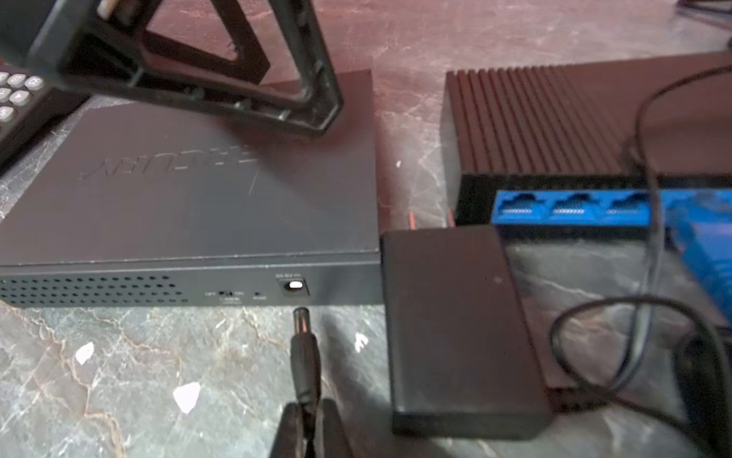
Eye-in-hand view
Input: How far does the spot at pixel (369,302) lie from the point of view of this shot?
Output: 12.8 centimeters
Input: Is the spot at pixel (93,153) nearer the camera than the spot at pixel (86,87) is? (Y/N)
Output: N
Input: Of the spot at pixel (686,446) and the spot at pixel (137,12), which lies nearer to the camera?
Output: the spot at pixel (137,12)
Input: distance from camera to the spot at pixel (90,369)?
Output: 12.0 centimeters
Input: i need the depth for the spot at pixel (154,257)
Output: 11.4 centimeters
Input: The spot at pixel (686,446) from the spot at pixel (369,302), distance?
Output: 8.3 centimeters
